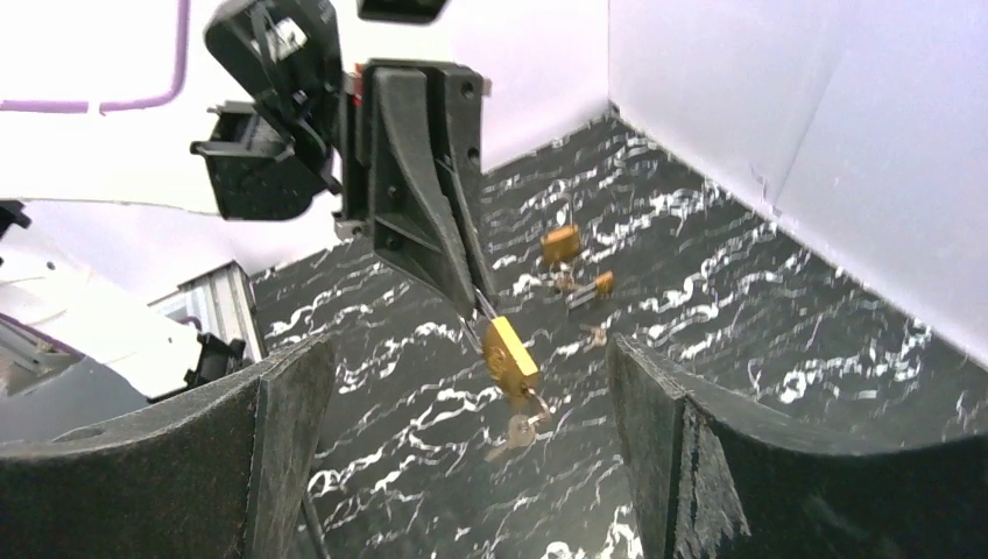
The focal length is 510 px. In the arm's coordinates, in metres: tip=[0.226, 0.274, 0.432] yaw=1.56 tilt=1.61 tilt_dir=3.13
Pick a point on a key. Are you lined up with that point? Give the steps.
Key: at (520, 439)
Going straight down, the gripper lands: below the picture
Offset right in the picture ≈ -0.026 m
Offset up in the picture ≈ 0.159 m
Picture right, in the arm's axes = (cos(yaw), sin(yaw)) = (cos(1.56), sin(1.56)) = (0.011, 1.000)
Picture up, in the arm's axes = (-sin(yaw), cos(yaw)) = (-1.000, 0.011)
Move = offset right × picture right + offset up × picture up = -0.026 × (0.011, 1.000) + 0.159 × (-1.000, 0.011) = (-0.159, -0.024) m
New position = tip + move = (0.226, 0.274) + (-0.159, -0.024) = (0.067, 0.250) m
Distance to move = √((-0.159)² + (-0.024)²) = 0.161 m
Lined up (within 0.02 m)? 0.161 ≥ 0.02, so no
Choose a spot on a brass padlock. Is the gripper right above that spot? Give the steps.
Brass padlock: at (513, 367)
Going straight down, the gripper lands: below the picture
Offset right in the picture ≈ 0.006 m
Offset up in the picture ≈ 0.034 m
Picture right, in the arm's axes = (cos(yaw), sin(yaw)) = (cos(1.56), sin(1.56)) = (0.011, 1.000)
Picture up, in the arm's axes = (-sin(yaw), cos(yaw)) = (-1.000, 0.011)
Move = offset right × picture right + offset up × picture up = 0.006 × (0.011, 1.000) + 0.034 × (-1.000, 0.011) = (-0.034, 0.006) m
New position = tip + move = (0.226, 0.274) + (-0.034, 0.006) = (0.192, 0.280) m
Distance to move = √((-0.034)² + 0.006²) = 0.035 m
Lined up (within 0.02 m)? 0.035 ≥ 0.02, so no
